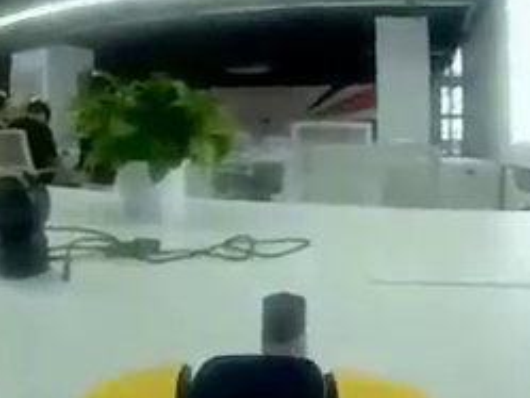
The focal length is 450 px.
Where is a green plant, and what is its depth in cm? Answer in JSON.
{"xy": [158, 122], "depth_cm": 86.8}
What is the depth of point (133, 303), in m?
0.466
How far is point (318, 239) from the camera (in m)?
0.825
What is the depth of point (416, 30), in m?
5.163
